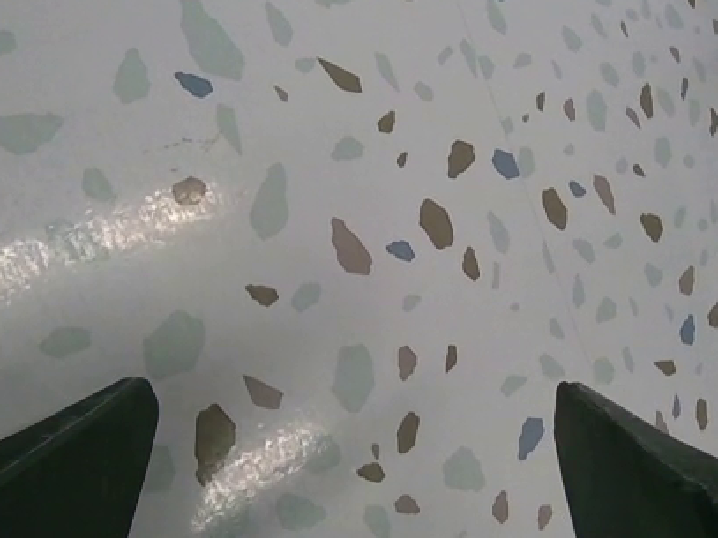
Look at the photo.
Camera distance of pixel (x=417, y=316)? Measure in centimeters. 23.3 centimetres
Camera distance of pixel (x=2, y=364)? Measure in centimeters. 15.8 centimetres
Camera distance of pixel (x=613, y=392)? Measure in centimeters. 29.4 centimetres
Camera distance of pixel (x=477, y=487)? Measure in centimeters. 23.7 centimetres
